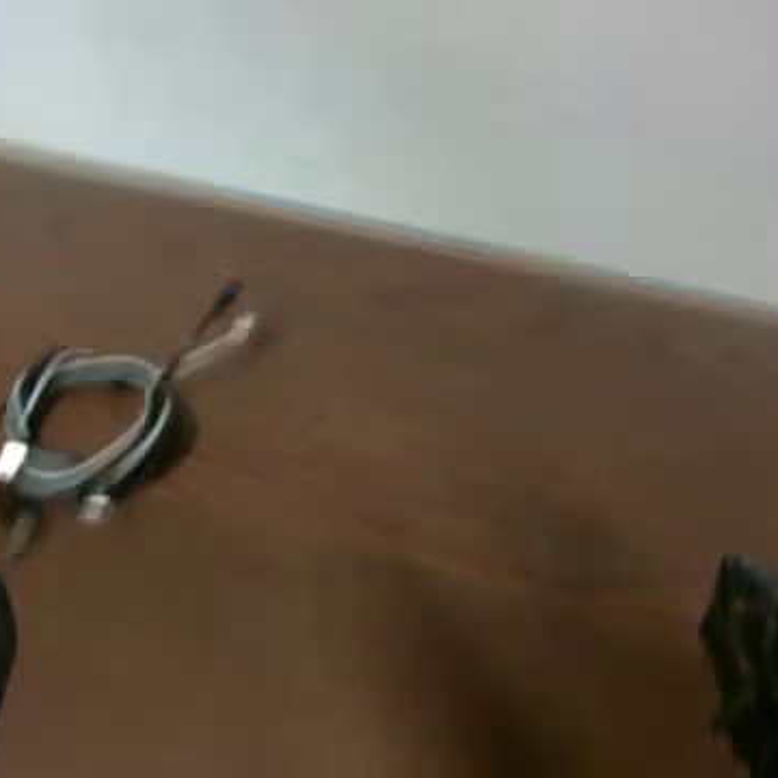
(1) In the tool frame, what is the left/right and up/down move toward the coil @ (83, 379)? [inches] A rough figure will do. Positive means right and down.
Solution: [-7, 5]
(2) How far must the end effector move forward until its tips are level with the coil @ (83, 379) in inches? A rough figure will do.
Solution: 15
